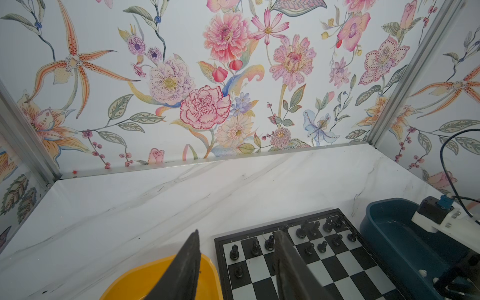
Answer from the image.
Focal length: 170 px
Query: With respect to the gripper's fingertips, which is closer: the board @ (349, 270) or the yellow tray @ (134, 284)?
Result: The yellow tray.
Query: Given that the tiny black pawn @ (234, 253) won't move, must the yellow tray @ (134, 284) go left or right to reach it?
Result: Right.
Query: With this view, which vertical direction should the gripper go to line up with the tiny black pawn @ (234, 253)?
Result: Down.
